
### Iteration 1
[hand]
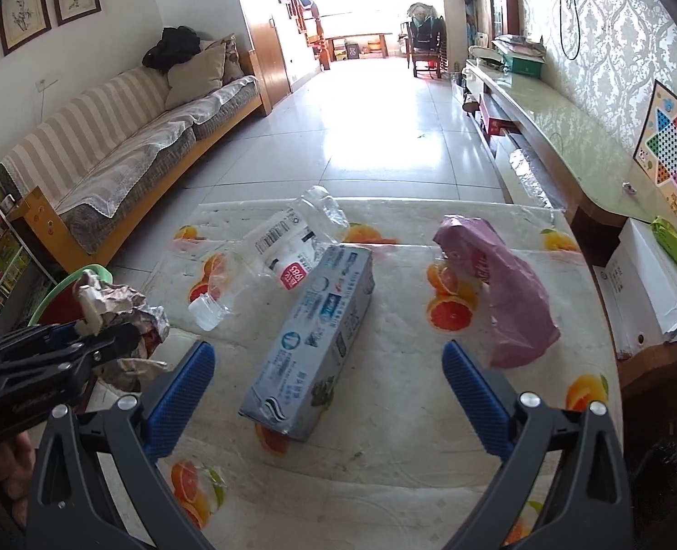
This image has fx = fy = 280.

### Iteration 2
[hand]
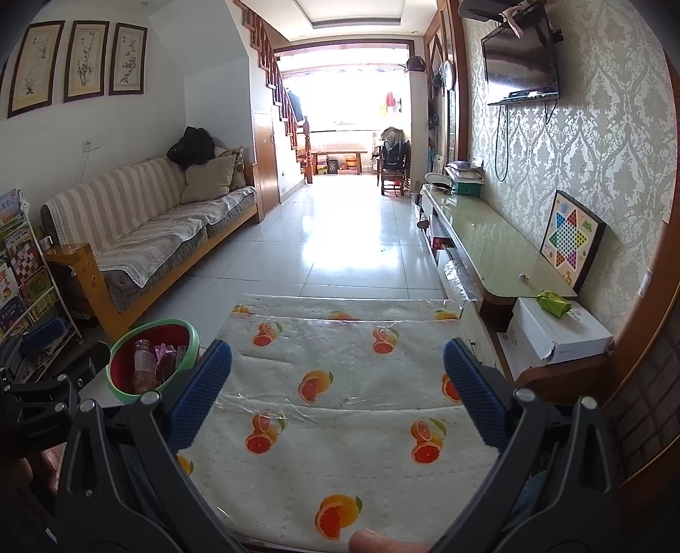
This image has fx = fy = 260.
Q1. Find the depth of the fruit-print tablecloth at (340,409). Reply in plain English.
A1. Roughly 36.9 centimeters.

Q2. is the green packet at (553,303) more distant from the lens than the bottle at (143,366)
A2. yes

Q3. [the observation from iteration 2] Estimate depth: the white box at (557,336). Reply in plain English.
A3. 46.8 centimeters.

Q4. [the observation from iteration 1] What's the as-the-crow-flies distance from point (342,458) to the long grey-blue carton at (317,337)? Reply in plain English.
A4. ~9.0 centimeters

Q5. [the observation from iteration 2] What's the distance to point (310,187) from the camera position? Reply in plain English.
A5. It's roughly 378.0 centimeters from the lens.

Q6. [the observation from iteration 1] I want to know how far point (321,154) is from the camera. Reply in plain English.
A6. Approximately 134.8 centimeters.

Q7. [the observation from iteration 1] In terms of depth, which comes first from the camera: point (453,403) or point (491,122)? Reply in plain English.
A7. The nearer one is point (453,403).

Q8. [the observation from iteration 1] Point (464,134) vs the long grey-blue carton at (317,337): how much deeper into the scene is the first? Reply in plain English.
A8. I'd say 116.9 centimeters.

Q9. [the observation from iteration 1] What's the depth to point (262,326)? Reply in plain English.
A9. Approximately 24.4 centimeters.

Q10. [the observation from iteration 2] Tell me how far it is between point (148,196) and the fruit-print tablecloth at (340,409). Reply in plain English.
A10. They're about 201.6 centimeters apart.

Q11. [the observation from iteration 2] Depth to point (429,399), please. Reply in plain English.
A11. Around 37.0 centimeters.

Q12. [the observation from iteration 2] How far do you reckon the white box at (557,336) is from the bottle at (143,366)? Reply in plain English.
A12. Best guess: 97.6 centimeters.

